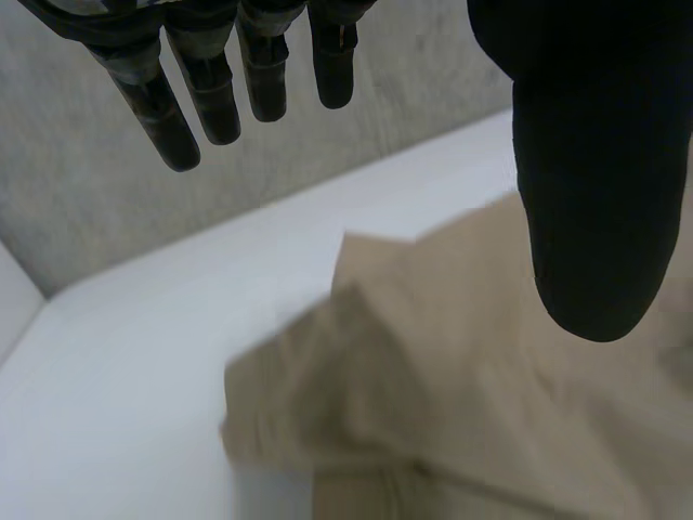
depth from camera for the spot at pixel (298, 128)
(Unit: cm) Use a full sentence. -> The range from the camera to the spot at pixel (298, 128) is 64.4 cm.
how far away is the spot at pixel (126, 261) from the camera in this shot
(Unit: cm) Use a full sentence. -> From the lens, the spot at pixel (126, 261) is about 64.7 cm away.
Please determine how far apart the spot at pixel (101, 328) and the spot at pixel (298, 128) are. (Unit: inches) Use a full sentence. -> The spot at pixel (101, 328) and the spot at pixel (298, 128) sit about 15.1 in from each other.
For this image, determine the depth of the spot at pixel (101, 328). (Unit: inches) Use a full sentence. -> Seen from the camera, the spot at pixel (101, 328) lies at a depth of 18.9 in.
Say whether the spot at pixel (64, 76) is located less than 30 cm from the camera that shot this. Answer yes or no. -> no
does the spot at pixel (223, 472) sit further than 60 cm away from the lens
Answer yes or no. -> no
